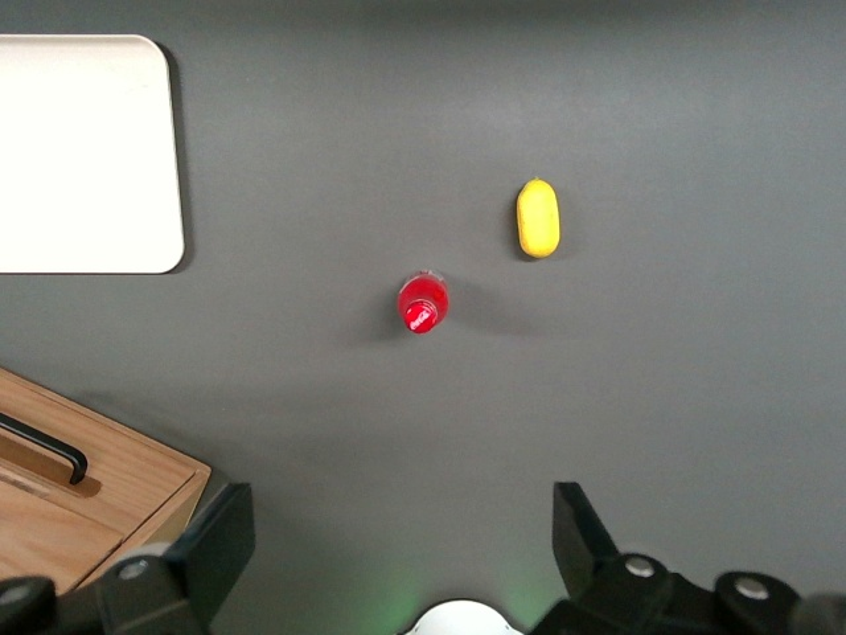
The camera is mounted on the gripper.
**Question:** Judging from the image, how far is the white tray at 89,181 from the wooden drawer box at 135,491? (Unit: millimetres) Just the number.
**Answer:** 366

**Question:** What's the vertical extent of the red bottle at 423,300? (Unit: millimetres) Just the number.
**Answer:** 144

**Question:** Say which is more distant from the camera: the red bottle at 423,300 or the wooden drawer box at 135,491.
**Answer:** wooden drawer box

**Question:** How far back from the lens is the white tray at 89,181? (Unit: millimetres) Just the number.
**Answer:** 598

